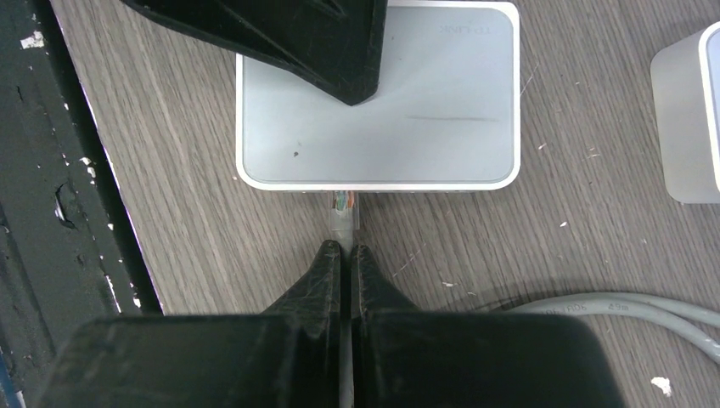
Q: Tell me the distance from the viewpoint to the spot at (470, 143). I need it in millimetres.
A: 133
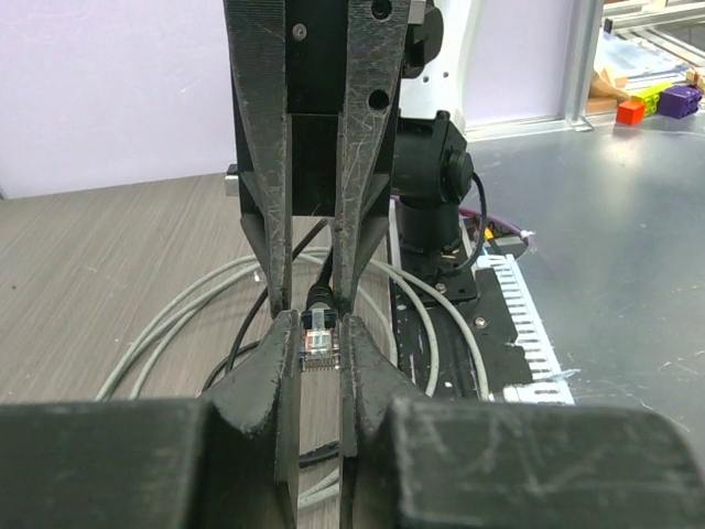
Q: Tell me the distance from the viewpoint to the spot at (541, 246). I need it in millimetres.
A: 522
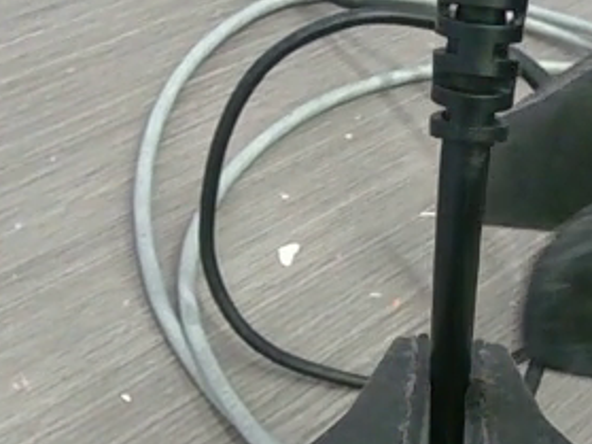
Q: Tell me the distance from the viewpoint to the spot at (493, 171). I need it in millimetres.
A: 133
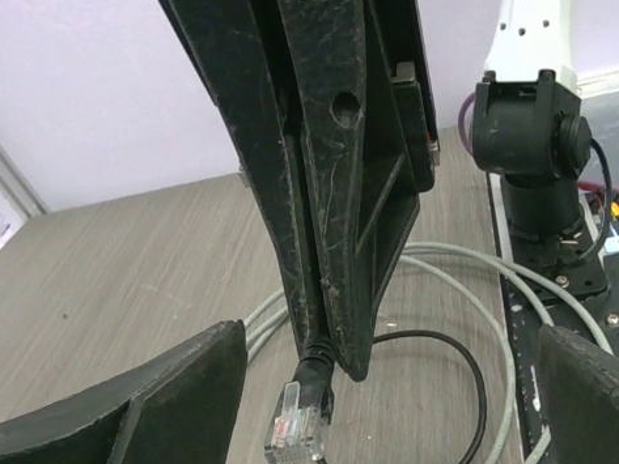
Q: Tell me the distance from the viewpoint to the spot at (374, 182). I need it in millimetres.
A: 191
